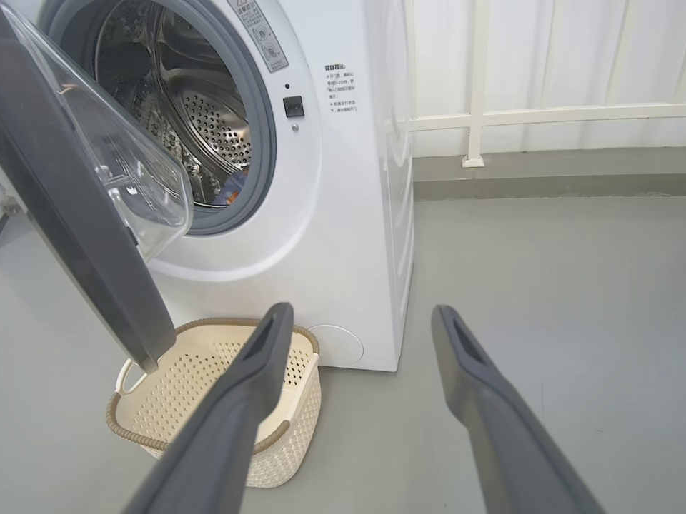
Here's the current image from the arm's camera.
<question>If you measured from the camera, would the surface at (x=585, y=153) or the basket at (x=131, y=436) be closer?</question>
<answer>the basket at (x=131, y=436)</answer>
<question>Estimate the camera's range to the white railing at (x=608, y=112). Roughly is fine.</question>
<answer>38 inches</answer>
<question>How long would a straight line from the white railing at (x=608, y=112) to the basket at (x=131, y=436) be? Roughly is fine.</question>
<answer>52 inches</answer>
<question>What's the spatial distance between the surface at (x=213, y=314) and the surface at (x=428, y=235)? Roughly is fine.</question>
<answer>24 inches</answer>
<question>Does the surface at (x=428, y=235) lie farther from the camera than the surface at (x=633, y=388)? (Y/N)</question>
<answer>Y</answer>
